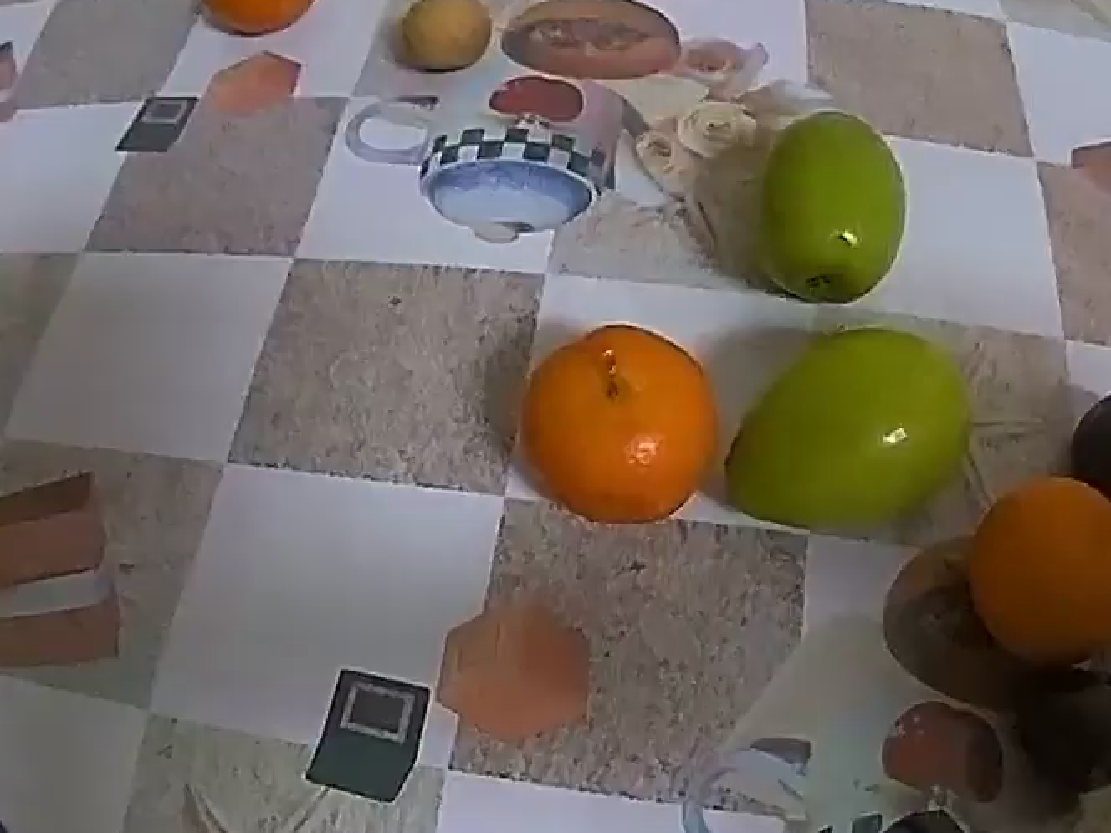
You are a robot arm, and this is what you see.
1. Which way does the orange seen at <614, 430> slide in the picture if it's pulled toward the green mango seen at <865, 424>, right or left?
right
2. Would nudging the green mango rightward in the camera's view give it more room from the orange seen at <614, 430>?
yes
